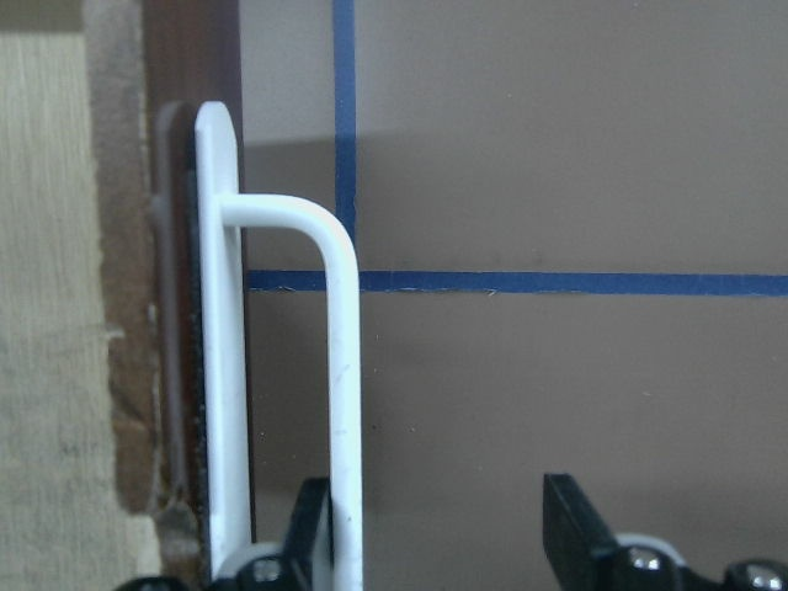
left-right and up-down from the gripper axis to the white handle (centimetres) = 5 to the left and 8 up
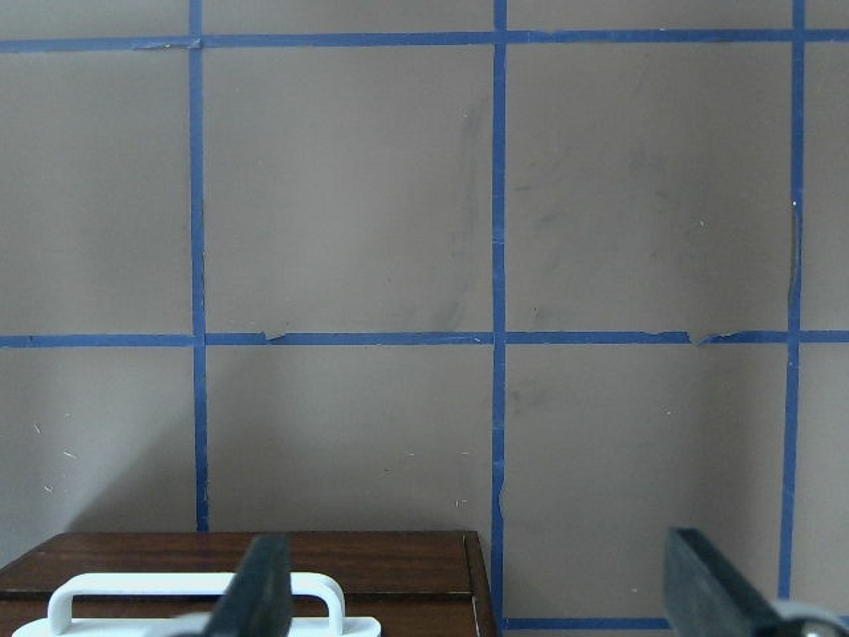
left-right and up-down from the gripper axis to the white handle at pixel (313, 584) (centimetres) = 8 to the left and 11 down
